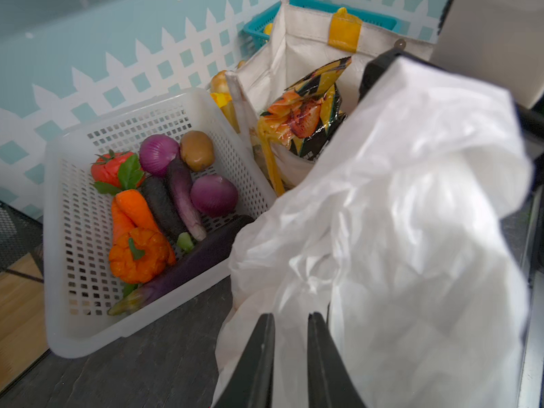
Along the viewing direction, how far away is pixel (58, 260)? 28.7 centimetres.
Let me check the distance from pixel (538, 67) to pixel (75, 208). My estimate is 47.5 centimetres.
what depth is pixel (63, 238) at Somewhere near 30.7 centimetres.
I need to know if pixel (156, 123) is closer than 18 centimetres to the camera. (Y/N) N
